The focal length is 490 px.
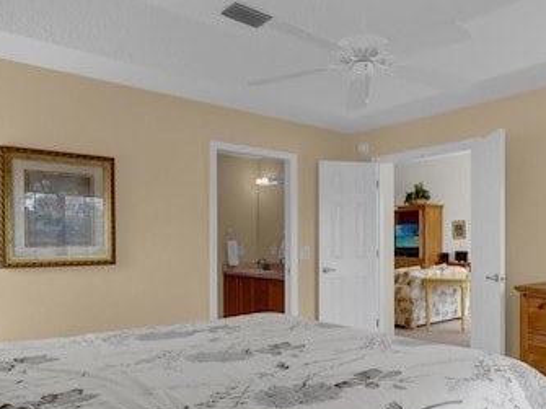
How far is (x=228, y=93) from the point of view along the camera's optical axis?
4.20 m

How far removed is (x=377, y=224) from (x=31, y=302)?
306 cm

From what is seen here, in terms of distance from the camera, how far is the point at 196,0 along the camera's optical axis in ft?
9.92

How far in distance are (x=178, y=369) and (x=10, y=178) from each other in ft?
7.93

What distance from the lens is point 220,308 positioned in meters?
6.28

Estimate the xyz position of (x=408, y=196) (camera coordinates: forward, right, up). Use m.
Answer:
(8.88, 2.55, 0.14)

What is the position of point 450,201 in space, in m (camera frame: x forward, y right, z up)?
(8.91, 3.39, 0.06)

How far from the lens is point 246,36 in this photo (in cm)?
349

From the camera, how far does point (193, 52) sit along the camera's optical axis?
366cm

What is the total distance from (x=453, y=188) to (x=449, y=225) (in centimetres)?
73

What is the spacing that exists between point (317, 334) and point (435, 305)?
16.4 ft

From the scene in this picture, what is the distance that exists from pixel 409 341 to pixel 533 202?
2.23 meters

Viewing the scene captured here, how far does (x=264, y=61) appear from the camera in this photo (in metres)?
3.79

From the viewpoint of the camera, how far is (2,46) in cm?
345

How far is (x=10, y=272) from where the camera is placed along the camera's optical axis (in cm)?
355

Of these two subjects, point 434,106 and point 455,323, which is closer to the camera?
point 434,106

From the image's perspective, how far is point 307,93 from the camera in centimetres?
432

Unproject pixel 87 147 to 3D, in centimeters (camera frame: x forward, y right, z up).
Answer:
(389, -131, 39)

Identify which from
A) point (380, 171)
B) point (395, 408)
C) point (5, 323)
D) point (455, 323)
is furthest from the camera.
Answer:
point (455, 323)

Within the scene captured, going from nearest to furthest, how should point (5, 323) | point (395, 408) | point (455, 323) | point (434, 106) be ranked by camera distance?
point (395, 408) → point (5, 323) → point (434, 106) → point (455, 323)

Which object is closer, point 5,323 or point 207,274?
point 5,323

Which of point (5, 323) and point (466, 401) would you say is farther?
point (5, 323)

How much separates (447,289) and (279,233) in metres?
2.61
